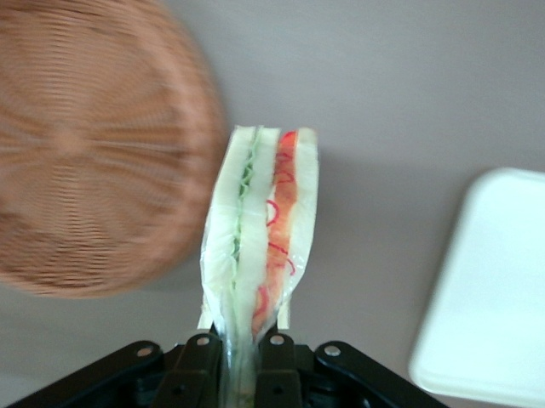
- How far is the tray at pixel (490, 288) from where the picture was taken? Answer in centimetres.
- About 34.6 centimetres
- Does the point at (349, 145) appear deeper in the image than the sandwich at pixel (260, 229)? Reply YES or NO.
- YES
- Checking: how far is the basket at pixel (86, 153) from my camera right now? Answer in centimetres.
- About 31.3 centimetres
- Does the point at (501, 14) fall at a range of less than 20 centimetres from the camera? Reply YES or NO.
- NO
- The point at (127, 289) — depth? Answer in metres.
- About 0.304 metres
